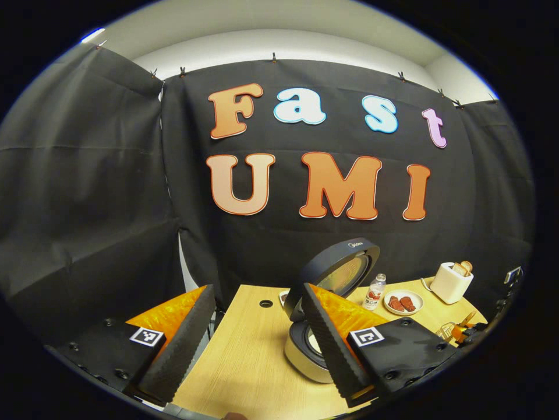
the spot at x=334, y=94 camera range: 27.2 inches
range to the spot at x=161, y=133: 29.7 inches
the spot at x=315, y=150 depth: 29.2 inches
depth difference (the spot at x=223, y=122 farther than the spot at x=158, y=338): 27.5 inches
the spot at x=247, y=118 depth from viewpoint: 29.2 inches
